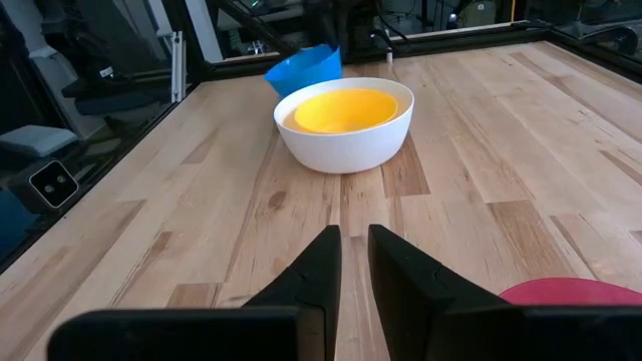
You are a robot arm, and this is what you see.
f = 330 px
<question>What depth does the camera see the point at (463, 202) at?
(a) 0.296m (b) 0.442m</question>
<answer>(a) 0.296m</answer>
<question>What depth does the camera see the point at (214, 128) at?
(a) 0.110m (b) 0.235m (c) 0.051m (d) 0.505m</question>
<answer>(d) 0.505m</answer>
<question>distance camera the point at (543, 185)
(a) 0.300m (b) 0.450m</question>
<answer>(a) 0.300m</answer>
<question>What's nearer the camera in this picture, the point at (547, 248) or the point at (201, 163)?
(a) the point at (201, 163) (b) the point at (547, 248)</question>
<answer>(b) the point at (547, 248)</answer>
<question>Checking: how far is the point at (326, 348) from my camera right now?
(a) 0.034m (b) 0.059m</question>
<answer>(b) 0.059m</answer>
